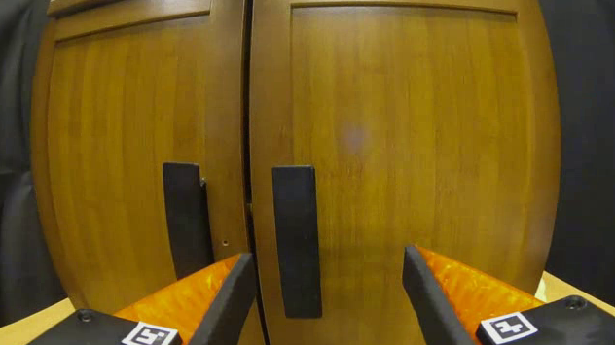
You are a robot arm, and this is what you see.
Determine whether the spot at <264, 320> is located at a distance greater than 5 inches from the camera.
yes

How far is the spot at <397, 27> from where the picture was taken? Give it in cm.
Looks like 22 centimetres.

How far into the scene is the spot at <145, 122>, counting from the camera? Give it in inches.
The spot at <145, 122> sits about 10 inches away.

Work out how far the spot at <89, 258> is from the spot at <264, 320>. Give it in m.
Somewhere around 0.21 metres.

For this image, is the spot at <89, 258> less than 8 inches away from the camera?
no

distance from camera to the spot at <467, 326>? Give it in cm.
The depth is 8 centimetres.

